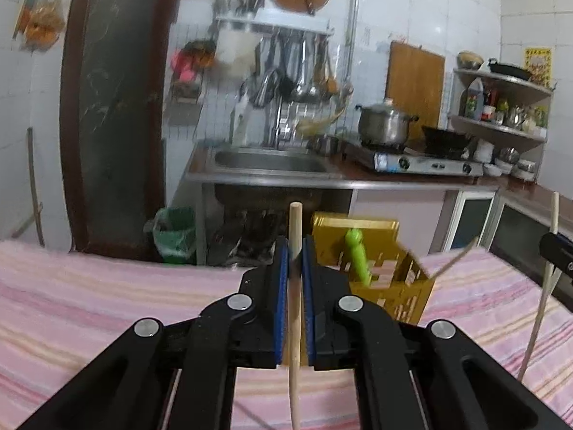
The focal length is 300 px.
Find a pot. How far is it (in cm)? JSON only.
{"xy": [384, 124], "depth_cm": 127.5}
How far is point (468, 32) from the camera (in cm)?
169.8
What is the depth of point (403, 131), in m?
1.29
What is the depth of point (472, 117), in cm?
166.4
